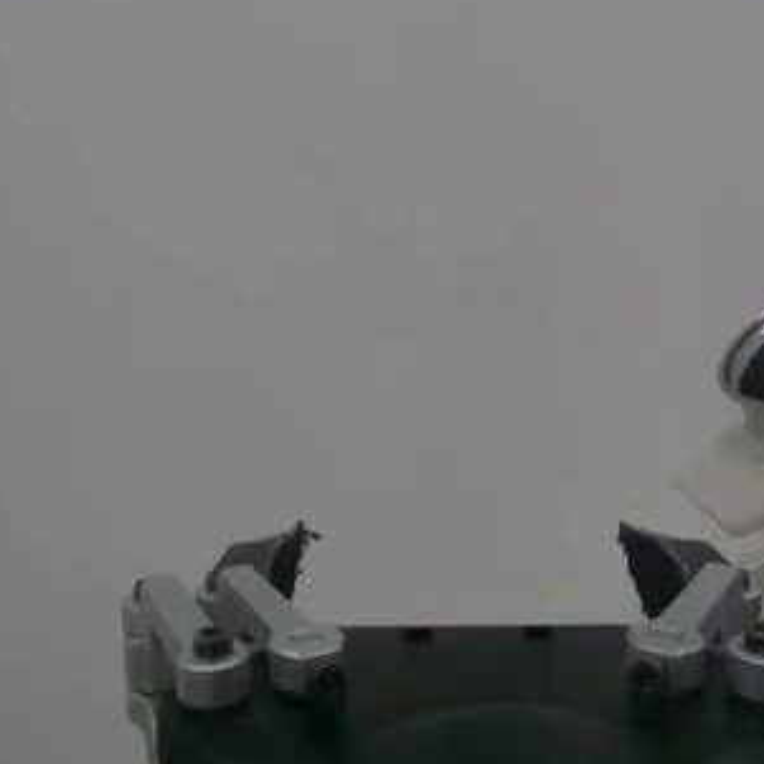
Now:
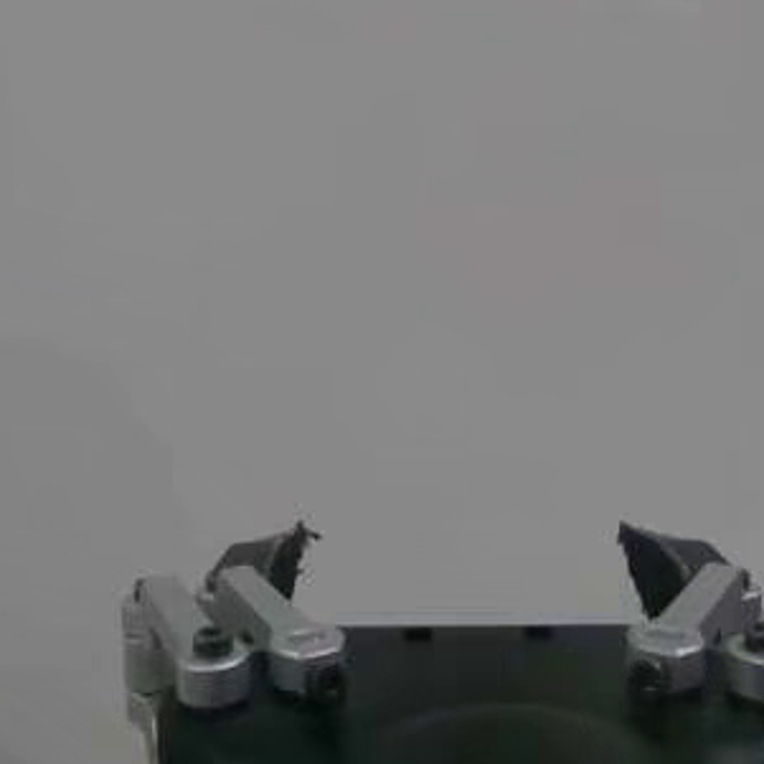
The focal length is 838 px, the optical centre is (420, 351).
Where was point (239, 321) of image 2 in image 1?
[166, 320]
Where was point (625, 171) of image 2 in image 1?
[527, 161]
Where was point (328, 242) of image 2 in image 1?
[248, 240]
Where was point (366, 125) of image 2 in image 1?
[279, 126]
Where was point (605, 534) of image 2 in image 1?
[525, 502]
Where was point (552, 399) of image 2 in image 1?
[469, 379]
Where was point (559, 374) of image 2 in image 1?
[475, 355]
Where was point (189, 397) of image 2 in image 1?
[119, 396]
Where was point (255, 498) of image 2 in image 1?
[190, 490]
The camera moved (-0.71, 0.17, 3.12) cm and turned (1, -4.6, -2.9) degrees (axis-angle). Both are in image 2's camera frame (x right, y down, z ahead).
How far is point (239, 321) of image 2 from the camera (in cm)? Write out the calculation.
Same point in image 1: (166, 320)
Lens distortion: small
Corrected for the turn = (166, 320) rotated by (-1, 4.6, 2.9) degrees = (239, 324)
Parallax in y = 324 - 321 = 3 px, too small to triangulate
Estimated depth: about 59.9 cm
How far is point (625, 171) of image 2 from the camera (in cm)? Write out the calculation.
Same point in image 1: (527, 161)
Lens distortion: small
Corrected for the turn = (527, 161) rotated by (-1, 4.6, 2.9) degrees = (605, 181)
Parallax in x = 605 - 625 = -20 px
Pixels from centre = 605 - 420 = 185 px
Depth = (focal length * move right - pixels from centre * move ahead) / parallax = (838 * (-0.71) - 185 * 3.12) / (-20) = (-594.98 - 577.2) / (-20) = -1172.18 / (-20) = 58.6 cm
